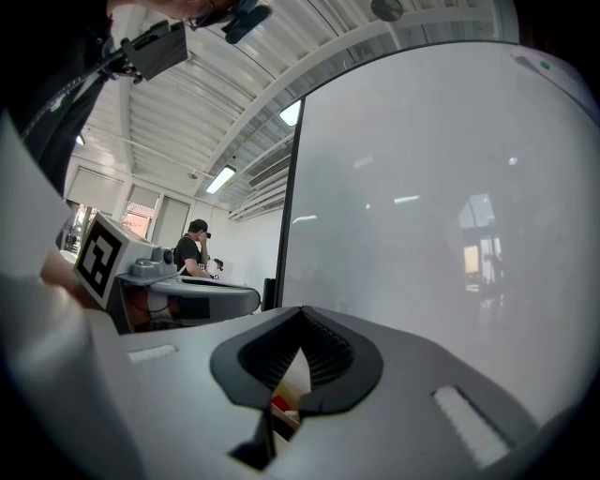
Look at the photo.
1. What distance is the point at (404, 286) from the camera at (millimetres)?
124 mm.
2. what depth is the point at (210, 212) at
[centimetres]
360.9 cm.
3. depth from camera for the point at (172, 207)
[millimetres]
2943 mm.
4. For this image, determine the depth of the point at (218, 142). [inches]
68.8 in.
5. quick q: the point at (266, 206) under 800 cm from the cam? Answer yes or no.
Yes.
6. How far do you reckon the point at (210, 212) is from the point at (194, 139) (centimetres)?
236.6 cm.
